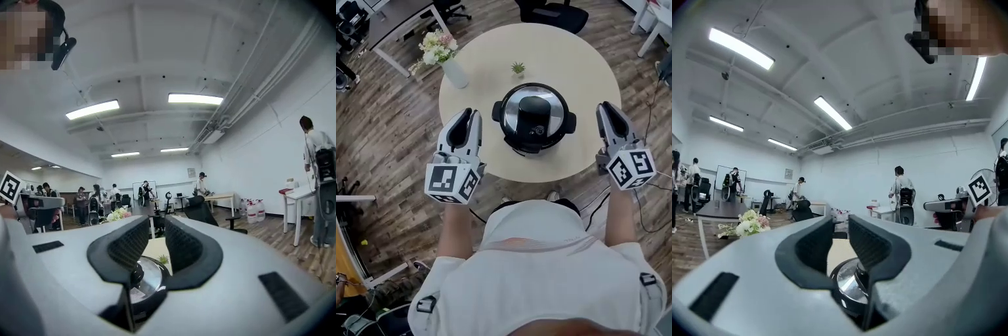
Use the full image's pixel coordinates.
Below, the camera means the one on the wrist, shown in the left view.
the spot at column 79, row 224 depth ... 9.2 feet
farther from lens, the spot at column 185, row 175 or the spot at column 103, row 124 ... The spot at column 185, row 175
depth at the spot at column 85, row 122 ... 8.0 feet
